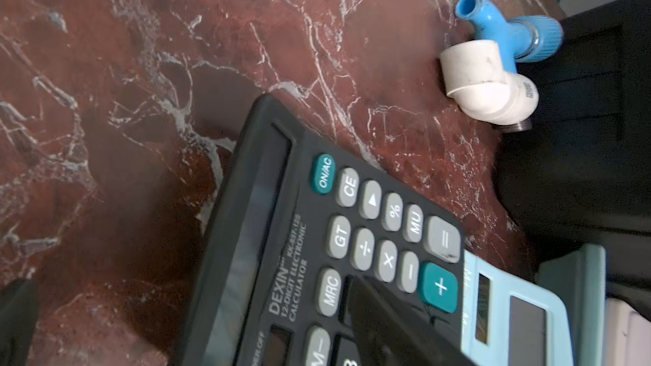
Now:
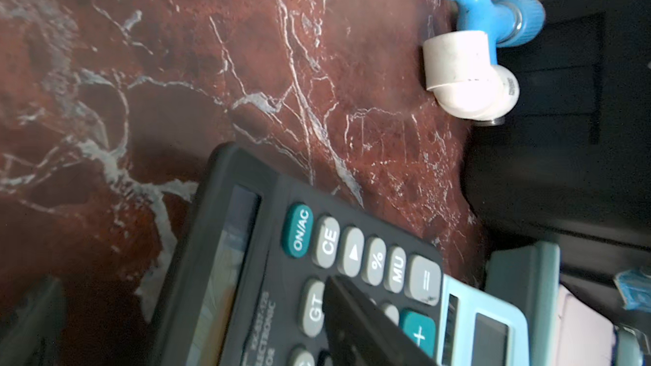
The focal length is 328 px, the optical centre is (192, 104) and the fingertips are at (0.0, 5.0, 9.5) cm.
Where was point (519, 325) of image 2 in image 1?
[557, 310]
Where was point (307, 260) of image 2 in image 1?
[331, 198]
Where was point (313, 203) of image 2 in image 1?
[336, 156]
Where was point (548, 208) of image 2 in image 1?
[581, 204]
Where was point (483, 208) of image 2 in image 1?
[520, 212]
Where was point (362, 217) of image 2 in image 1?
[381, 176]
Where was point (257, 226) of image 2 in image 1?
[289, 166]
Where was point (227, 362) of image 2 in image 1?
[267, 264]
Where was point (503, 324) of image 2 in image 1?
[540, 308]
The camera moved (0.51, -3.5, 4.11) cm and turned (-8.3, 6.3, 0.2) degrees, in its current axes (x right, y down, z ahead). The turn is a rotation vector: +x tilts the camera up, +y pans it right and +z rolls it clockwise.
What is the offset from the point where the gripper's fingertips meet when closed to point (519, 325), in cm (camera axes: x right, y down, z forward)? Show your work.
Match in image 1: (557, 310)
Lens distortion: small
Corrected for the turn = (557, 310) rotated by (8.3, -6.3, -0.2) degrees = (465, 232)
Shift in y = 232 − 325 = -93 px
Pixels from centre = 232 − 104 = 128 px
Depth = (focal length × move down − pixels from centre × move ahead) / shift = (328 × (-3.5) − 128 × 4.11) / (-93) = (-1148 − 526.08) / (-93) = -1674.08 / (-93) = 18.0 cm
Right of the camera ≈ 18.0 cm
Down from the camera ≈ 11.3 cm
Offset = (right, down, depth) − fingertips = (18.0, 11.3, 18.0) − (0.0, 5.0, 9.5) = (18.0, 6.3, 8.5) cm
Would the fingertips close on that exact spot? no
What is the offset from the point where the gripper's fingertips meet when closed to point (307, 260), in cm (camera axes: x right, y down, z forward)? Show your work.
Match in image 1: (331, 198)
Lens distortion: small
Corrected for the turn = (331, 198) rotated by (8.3, -6.3, -0.2) degrees = (287, 145)
Shift in y = 145 − 260 = -115 px
Pixels from centre = 145 − 104 = 41 px
Depth = (focal length × move down − pixels from centre × move ahead) / shift = (328 × (-3.5) − 41 × 4.11) / (-115) = (-1148 − 168.51) / (-115) = -1316.51 / (-115) = 11.4 cm
Right of the camera ≈ 4.0 cm
Down from the camera ≈ 5.1 cm
Offset = (right, down, depth) − fingertips = (4.0, 5.1, 11.4) − (0.0, 5.0, 9.5) = (4.0, 0.1, 1.9) cm
Would the fingertips close on that exact spot? no
